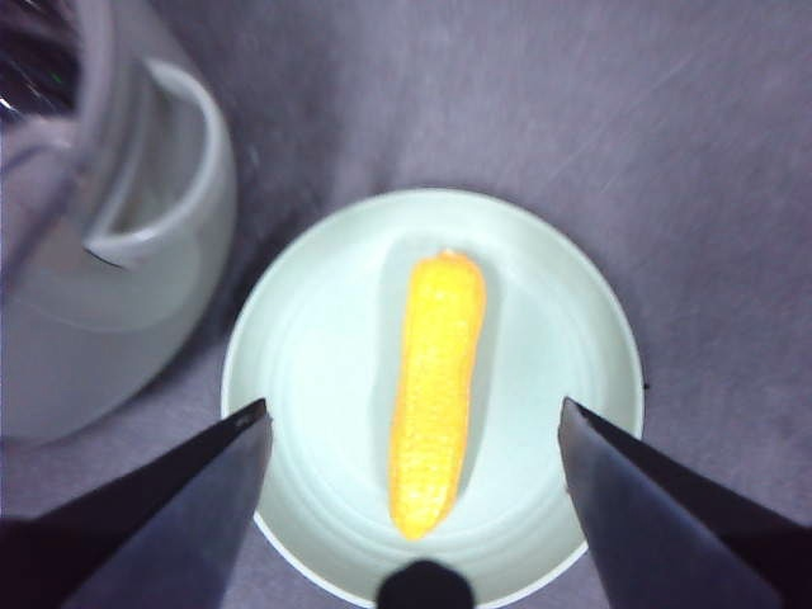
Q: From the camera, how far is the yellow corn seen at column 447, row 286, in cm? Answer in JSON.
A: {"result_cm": 26.9}
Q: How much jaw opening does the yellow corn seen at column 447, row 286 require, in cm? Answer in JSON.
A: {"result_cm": 3.3}
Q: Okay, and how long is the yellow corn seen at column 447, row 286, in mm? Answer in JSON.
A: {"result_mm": 134}
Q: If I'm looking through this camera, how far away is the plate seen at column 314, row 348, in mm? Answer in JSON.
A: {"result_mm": 303}
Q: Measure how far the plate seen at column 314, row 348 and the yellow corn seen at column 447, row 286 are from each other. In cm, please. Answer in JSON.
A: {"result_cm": 8.3}
